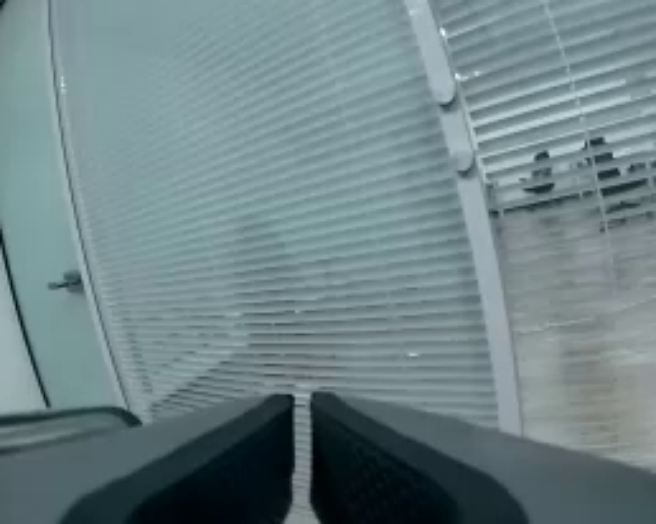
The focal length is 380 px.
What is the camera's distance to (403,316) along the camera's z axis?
2.441 ft

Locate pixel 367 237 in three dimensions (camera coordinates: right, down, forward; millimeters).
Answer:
(77, -46, 741)

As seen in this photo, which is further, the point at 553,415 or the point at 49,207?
the point at 49,207

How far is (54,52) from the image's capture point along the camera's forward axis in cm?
111.0

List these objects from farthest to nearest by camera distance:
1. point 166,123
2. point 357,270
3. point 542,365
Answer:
point 166,123 > point 357,270 > point 542,365

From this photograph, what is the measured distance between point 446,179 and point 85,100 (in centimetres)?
116.8

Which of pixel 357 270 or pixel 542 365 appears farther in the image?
pixel 357 270

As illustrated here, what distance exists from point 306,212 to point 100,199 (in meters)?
0.788

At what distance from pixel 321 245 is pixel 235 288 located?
275mm

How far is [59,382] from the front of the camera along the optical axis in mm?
1733

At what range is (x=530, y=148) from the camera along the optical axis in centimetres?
56.7

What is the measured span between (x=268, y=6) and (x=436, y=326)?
74.2cm

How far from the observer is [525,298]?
0.624 metres

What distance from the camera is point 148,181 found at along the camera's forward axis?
3.263ft

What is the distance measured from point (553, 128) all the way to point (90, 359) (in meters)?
1.797

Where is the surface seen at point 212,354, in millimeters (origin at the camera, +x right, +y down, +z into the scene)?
(-315, 261, 1028)

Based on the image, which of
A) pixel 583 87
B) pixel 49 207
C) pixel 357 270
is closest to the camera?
pixel 583 87

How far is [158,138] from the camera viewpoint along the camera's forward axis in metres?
0.939

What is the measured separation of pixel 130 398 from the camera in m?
1.304

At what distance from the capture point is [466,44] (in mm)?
563

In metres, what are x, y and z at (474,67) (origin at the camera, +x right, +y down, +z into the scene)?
(0.248, -0.316, 0.570)

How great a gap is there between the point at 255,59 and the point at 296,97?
0.461ft
